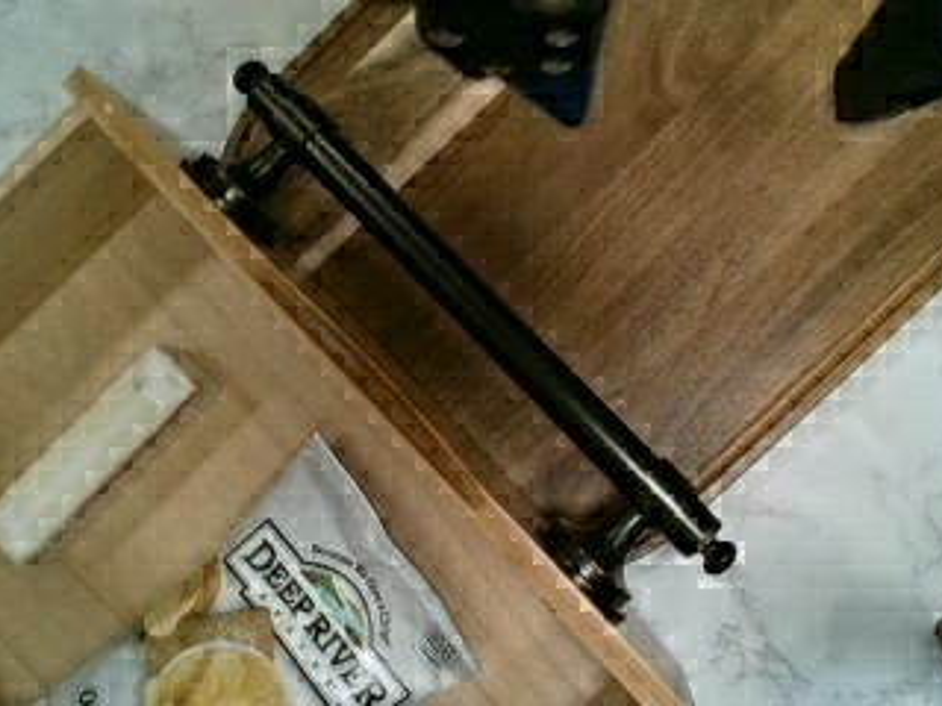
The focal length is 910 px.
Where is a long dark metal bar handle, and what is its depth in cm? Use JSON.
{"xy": [478, 316], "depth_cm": 38.4}
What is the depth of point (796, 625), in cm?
44.3
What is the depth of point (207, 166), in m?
0.39
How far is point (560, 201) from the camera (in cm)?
45.7
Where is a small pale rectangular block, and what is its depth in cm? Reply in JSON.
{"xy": [86, 454], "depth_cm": 41.7}
